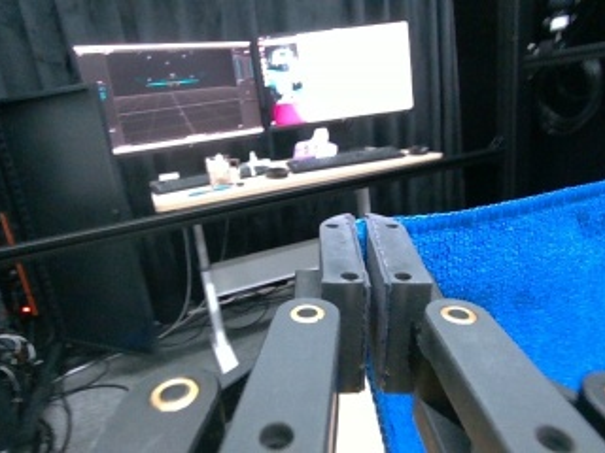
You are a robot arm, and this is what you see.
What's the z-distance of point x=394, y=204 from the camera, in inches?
92.3
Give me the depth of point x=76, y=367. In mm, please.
1754
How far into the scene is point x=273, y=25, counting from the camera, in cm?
193.3
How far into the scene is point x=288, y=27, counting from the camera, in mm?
1955
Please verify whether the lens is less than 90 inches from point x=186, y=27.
yes
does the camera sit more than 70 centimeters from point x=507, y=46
yes
